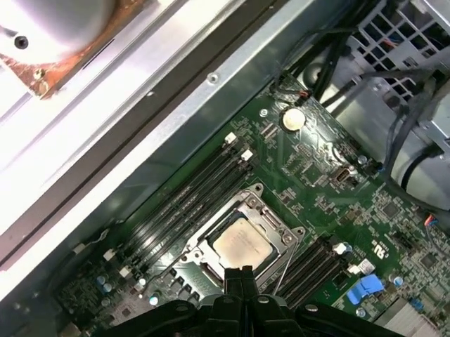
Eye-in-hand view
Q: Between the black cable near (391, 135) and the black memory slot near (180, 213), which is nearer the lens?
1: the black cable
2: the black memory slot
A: 1
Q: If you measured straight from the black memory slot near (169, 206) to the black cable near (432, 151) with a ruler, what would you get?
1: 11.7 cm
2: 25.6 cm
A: 2
